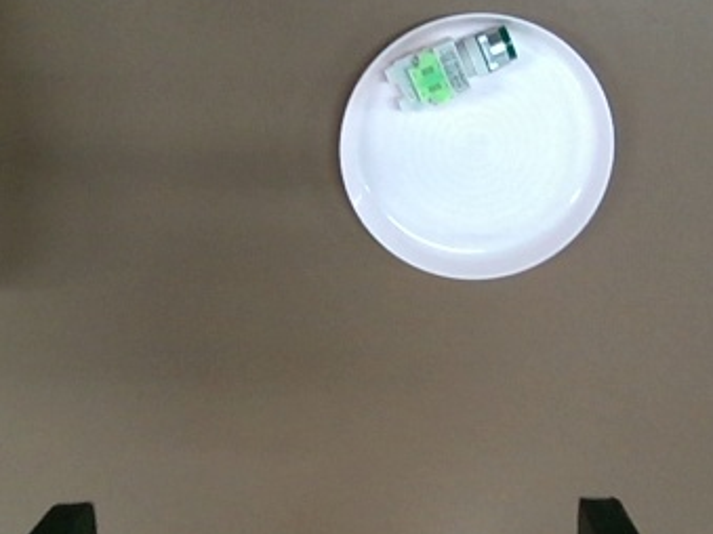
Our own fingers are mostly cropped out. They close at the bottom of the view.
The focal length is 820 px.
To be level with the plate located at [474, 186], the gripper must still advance 42 centimeters.
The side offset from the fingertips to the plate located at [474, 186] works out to 7 centimeters to the right.
